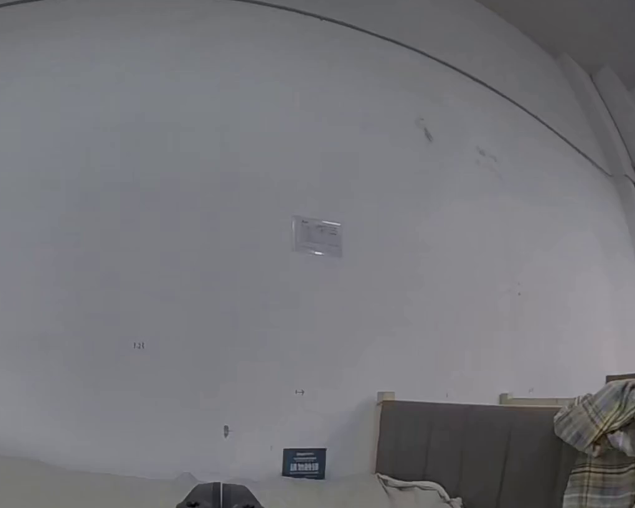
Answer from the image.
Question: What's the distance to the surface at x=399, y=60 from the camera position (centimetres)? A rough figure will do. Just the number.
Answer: 230

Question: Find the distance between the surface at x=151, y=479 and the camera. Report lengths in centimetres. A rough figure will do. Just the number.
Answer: 85

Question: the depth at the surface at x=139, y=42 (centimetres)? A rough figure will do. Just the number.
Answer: 160

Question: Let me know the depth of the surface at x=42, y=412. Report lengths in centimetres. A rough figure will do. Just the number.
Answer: 87

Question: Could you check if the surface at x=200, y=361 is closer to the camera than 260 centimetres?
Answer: Yes.

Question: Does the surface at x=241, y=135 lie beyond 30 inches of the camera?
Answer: Yes.

